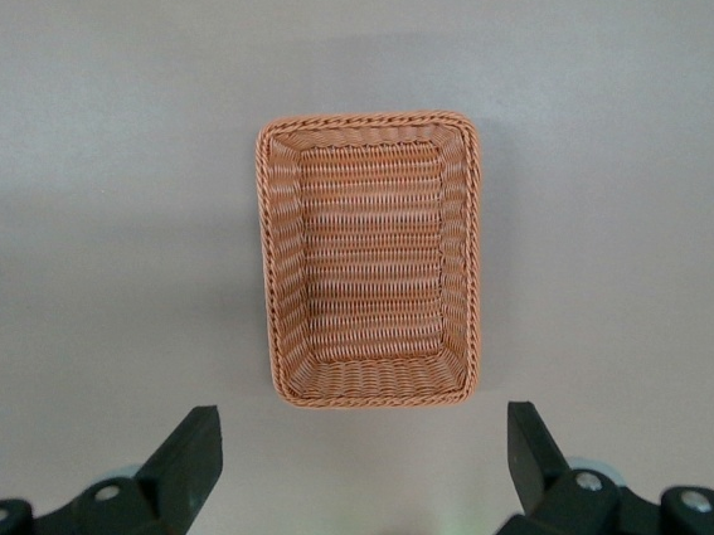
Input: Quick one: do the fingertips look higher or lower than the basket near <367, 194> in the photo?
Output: lower
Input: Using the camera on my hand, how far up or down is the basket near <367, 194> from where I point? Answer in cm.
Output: 5.8 up
